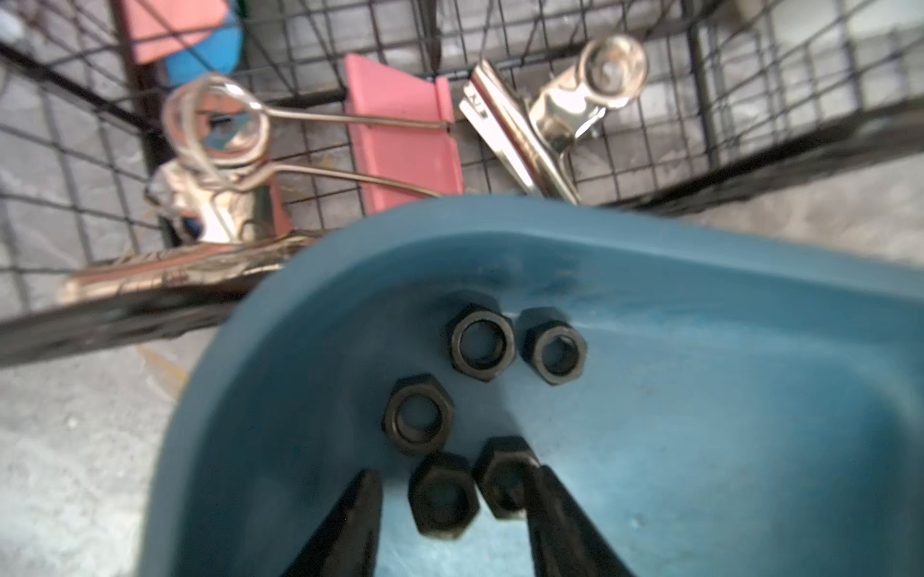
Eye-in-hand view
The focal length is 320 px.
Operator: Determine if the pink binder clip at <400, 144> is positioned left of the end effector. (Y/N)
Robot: Y
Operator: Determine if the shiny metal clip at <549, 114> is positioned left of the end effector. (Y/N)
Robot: N
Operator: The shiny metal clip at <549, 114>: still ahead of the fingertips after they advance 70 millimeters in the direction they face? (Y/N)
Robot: N
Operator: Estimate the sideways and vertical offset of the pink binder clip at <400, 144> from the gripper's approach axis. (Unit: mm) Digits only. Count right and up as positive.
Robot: (-15, 83)
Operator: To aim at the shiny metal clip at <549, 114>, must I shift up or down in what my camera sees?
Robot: up
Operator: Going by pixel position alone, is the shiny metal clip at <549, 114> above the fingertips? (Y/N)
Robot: Y
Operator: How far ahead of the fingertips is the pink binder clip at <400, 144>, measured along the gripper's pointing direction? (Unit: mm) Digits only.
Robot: 33
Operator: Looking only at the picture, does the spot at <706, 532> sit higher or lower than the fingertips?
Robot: lower
